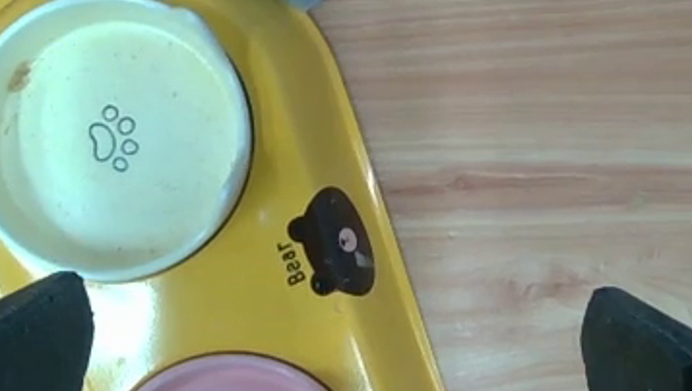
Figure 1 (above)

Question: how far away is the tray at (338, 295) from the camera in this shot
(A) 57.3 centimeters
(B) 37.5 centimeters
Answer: B

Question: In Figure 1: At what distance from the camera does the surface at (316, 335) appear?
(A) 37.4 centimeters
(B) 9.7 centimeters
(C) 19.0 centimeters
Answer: A

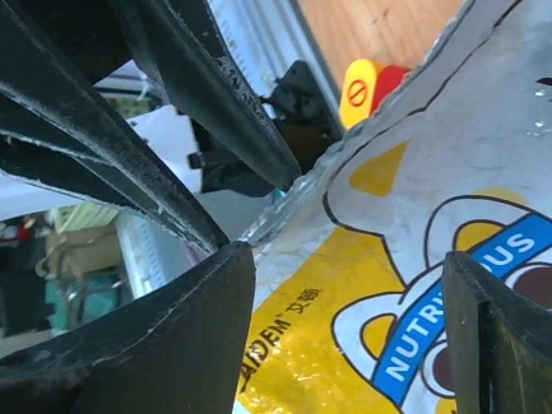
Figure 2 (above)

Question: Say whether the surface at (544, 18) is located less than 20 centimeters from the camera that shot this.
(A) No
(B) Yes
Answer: B

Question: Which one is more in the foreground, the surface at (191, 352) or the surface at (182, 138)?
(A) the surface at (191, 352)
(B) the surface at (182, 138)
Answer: A

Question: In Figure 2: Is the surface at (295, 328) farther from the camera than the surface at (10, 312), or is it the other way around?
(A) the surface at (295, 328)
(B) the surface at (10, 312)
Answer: B

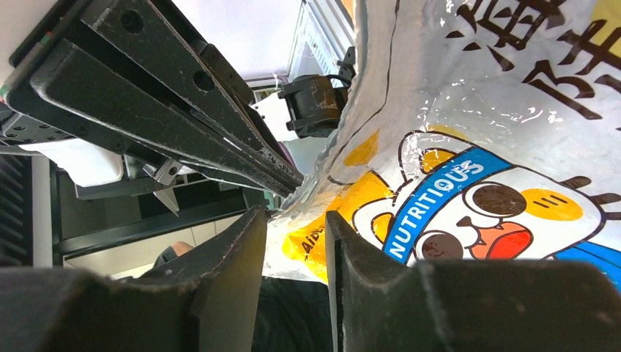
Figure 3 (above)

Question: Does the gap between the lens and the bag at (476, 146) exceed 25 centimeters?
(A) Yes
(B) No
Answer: B

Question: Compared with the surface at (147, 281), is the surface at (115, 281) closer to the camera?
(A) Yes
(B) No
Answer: A

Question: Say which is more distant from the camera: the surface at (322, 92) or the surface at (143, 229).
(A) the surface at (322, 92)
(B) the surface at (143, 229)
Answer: B

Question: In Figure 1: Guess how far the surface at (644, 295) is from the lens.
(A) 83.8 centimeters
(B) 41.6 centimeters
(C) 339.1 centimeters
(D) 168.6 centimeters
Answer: B

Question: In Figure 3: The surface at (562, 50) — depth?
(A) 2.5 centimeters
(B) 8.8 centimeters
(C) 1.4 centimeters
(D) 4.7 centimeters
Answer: B

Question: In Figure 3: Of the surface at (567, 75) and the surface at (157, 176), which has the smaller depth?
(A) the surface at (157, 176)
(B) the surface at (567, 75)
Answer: B

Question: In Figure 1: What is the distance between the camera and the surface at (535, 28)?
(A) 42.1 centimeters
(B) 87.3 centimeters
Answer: A

